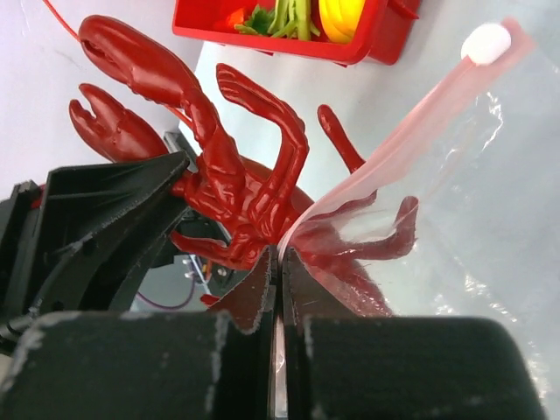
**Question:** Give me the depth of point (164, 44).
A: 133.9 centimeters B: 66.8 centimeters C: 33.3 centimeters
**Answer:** B

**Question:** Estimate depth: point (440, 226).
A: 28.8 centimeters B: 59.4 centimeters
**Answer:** A

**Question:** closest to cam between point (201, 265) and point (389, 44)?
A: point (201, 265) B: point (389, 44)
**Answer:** B

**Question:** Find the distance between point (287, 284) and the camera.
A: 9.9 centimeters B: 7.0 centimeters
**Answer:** A

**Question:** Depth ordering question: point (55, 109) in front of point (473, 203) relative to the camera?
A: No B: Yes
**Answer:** A

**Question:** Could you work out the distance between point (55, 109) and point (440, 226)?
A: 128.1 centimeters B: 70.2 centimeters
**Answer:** B

